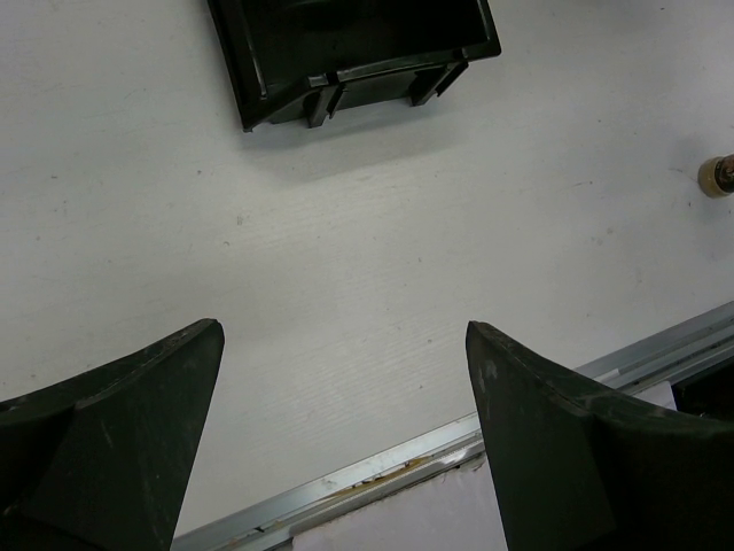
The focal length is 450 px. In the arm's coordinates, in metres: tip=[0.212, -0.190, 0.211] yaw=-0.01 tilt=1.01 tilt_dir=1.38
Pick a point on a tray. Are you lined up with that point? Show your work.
Tray: pixel (367, 85)
Spot straight below the gripper: (280, 326)
Offset right in the picture ≈ 0.049 m
Offset up in the picture ≈ 0.167 m
Picture right, in the arm's axes = (cos(yaw), sin(yaw)) = (cos(-0.01), sin(-0.01)) = (1.000, -0.010)
Picture up, in the arm's axes = (-sin(yaw), cos(yaw)) = (0.010, 1.000)
Move = offset right · picture right + offset up · picture up = 0.049 · (1.000, -0.010) + 0.167 · (0.010, 1.000) = (0.051, 0.167) m
Target = tip + move = (0.212, -0.190) + (0.051, 0.167) = (0.263, -0.023) m
Distance to move = √(0.051² + 0.167²) = 0.175 m
Lined up (within 0.02 m)? 0.175 ≥ 0.02, so no
